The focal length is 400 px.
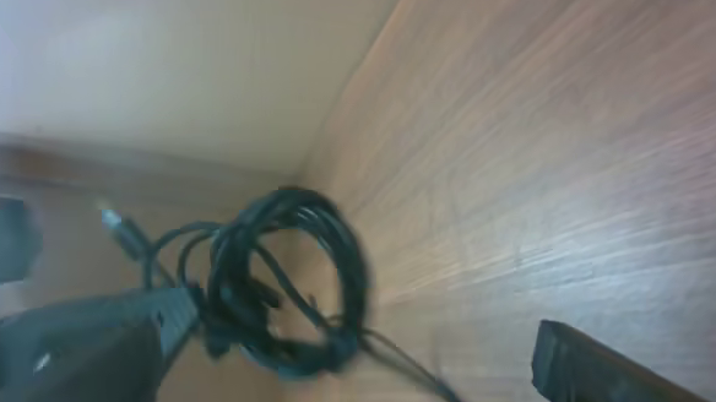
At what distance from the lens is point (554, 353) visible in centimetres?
8.8

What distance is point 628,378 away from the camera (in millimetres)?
67

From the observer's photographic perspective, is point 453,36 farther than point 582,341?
Yes

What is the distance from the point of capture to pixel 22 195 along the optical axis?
79.3 cm

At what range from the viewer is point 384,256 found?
0.453m

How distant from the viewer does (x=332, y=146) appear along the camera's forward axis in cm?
71.3

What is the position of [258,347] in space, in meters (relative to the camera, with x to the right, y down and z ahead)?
(-0.044, 0.065, 0.176)

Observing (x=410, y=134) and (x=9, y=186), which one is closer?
(x=410, y=134)

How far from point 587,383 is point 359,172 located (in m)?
0.501

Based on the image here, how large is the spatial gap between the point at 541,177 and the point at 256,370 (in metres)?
0.748

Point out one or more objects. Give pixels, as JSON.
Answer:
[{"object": "coil", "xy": [289, 281]}]

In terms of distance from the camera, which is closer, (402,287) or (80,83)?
(402,287)

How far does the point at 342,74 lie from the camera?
0.660 metres

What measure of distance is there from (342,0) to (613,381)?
55.4 centimetres

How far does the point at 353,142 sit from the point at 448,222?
300 mm

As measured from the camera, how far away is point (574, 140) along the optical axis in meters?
0.235

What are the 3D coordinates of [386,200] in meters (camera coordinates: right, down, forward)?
(0.034, -0.001, 0.471)

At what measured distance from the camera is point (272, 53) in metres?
0.618
